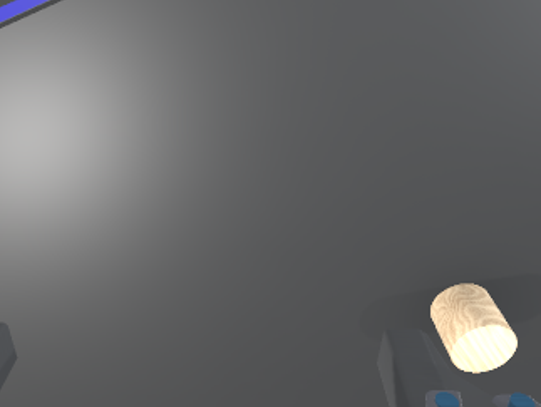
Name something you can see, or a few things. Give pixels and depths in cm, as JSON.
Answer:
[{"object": "cylinder", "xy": [473, 329], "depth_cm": 29.4}]

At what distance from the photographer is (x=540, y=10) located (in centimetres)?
24.7

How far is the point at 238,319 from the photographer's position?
0.33 metres

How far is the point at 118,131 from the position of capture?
0.26m

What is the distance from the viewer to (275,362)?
1.157ft

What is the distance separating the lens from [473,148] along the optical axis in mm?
280

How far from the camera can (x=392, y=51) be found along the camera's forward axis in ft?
0.82

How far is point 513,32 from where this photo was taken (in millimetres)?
251

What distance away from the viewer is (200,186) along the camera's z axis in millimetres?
281
